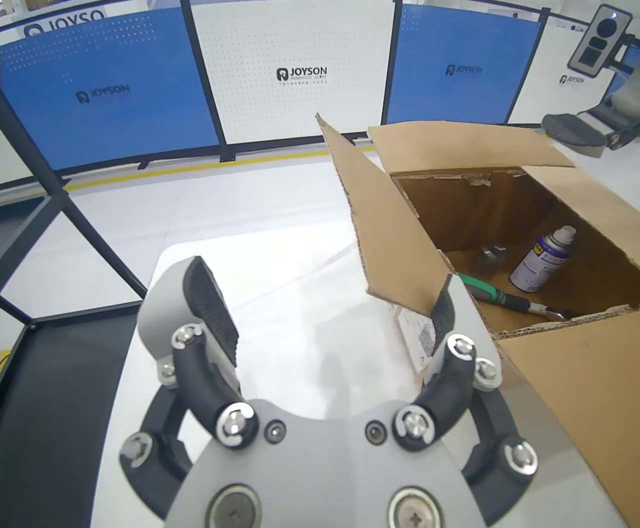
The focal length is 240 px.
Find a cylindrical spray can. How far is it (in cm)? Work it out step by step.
Location: (543, 260)
Endpoints: (519, 289), (572, 226)
Size in the image = √((572 − 519)² + (289 − 226)²) = 82 px
Real size ≈ 11.3 cm
Distance from the camera = focal length × real size ÷ size in the image = 240 × 11.3 ÷ 82 = 33.1 cm
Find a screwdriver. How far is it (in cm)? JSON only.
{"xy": [493, 294], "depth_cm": 34.3}
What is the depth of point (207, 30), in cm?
152.6
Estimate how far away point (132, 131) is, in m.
1.797
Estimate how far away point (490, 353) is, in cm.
8.3
